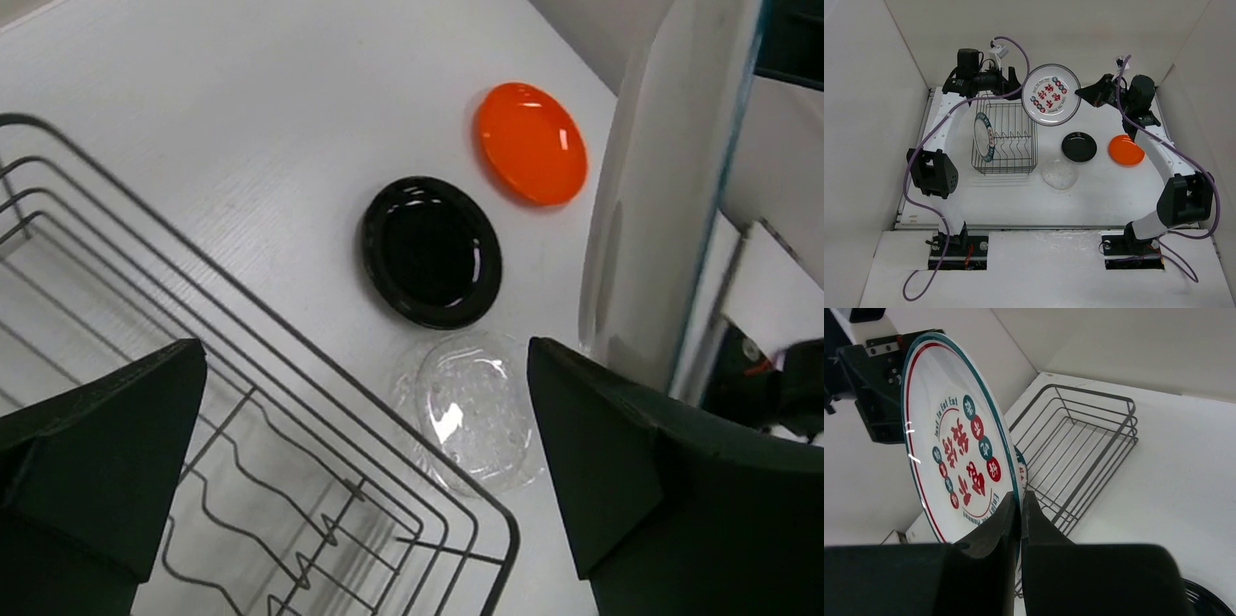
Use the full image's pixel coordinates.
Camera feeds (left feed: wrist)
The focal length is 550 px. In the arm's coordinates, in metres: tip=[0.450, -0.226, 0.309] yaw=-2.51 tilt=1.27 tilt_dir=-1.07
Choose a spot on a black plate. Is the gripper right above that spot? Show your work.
Black plate: pixel (432, 251)
Where the gripper would land: (219, 438)
Offset right in the image: about 0.178 m
Offset up in the image: about 0.175 m
Image right, in the arm's axes = (cos(yaw), sin(yaw)) = (cos(-2.51), sin(-2.51)) = (-0.807, -0.590)
Image up, in the arm's axes = (-sin(yaw), cos(yaw)) = (0.590, -0.807)
Move = offset right * image right + offset up * image up = 0.178 * (-0.807, -0.590) + 0.175 * (0.590, -0.807) = (-0.040, -0.246) m
Goal = tip + move = (0.450, -0.226) + (-0.040, -0.246) = (0.410, -0.472) m
Length of the move = sqrt((-0.040)^2 + (-0.246)^2) = 0.249 m
Lined up (within 0.02 m)? 0.249 >= 0.02, so no
